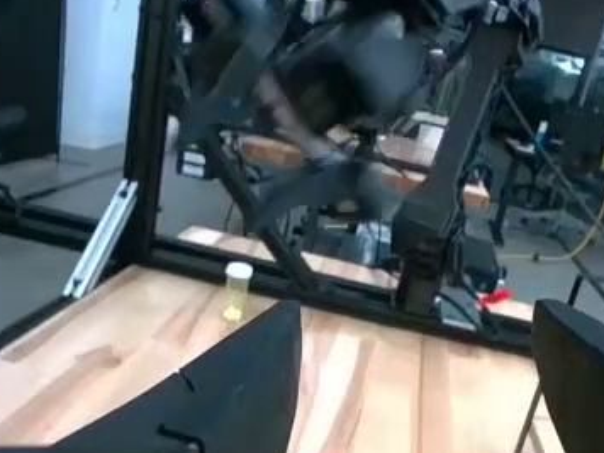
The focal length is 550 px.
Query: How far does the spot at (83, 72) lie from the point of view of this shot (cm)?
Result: 394.9 cm
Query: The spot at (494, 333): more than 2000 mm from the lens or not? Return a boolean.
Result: false
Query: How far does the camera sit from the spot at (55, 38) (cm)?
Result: 382.9 cm
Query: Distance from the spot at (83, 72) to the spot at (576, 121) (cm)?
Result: 344.7 cm
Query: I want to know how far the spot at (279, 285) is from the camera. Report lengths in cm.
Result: 71.3 cm
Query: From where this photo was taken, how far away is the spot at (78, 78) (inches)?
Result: 156.3 in
